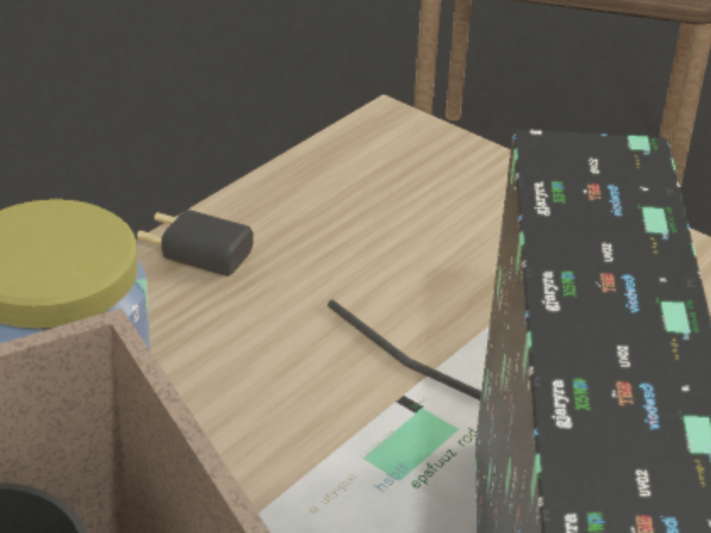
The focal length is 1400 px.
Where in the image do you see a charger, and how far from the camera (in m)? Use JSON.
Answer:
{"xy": [202, 241], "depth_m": 0.738}

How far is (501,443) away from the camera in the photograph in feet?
1.69

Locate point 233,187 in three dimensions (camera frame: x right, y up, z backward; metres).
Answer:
(-0.071, 0.046, -0.814)

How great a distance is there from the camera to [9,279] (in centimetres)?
54.5

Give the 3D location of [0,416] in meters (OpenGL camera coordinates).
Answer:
(-0.132, -0.056, -0.520)

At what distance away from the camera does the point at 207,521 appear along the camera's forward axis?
47.7 centimetres

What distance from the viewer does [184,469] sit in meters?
0.49

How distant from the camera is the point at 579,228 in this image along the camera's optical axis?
49.4 centimetres

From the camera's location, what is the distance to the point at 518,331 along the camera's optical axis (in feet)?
1.56

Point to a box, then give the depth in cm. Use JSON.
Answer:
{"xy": [608, 426], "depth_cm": 41.2}

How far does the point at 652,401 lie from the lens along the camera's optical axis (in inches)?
16.61

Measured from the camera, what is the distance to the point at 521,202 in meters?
0.51
